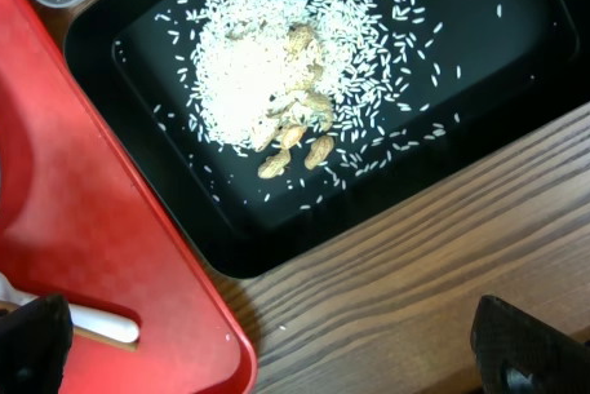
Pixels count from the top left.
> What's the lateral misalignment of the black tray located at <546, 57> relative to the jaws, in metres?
Just about 0.164 m to the right.
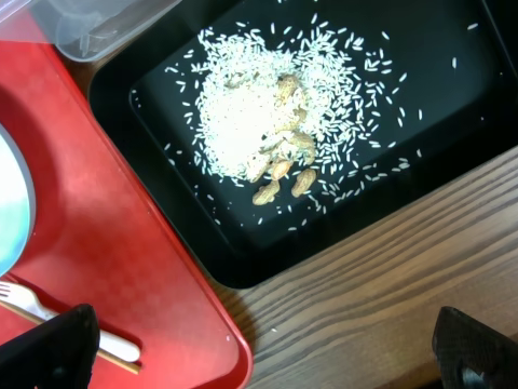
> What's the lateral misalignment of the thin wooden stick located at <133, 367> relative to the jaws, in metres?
Just about 0.130 m to the left.
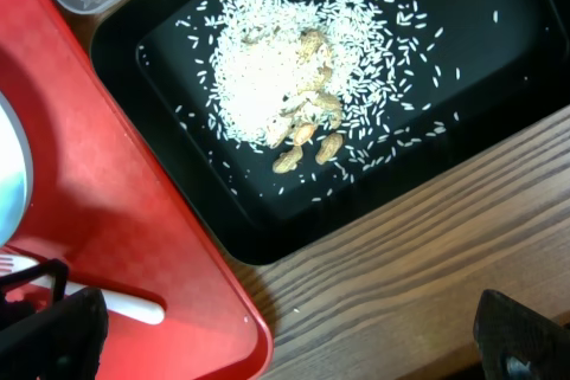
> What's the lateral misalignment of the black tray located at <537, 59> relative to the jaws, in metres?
Just about 0.159 m to the right.
